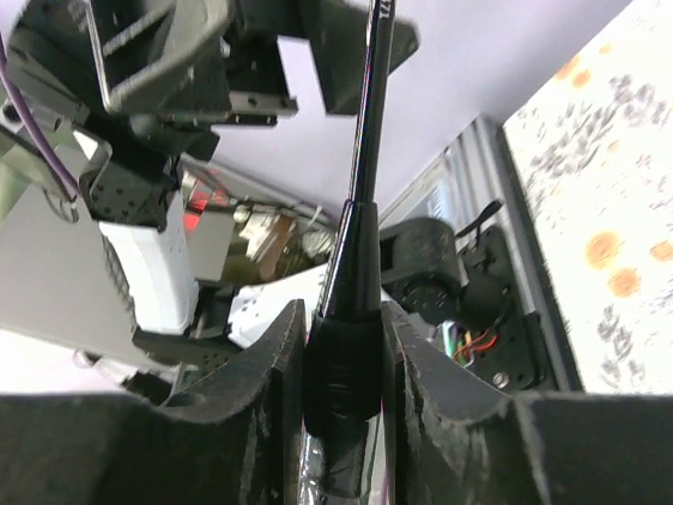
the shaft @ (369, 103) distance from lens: 0.118m
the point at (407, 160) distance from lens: 0.743m
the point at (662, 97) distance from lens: 0.411m
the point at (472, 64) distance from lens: 0.610m
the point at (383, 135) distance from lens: 0.707m
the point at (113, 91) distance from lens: 0.201m
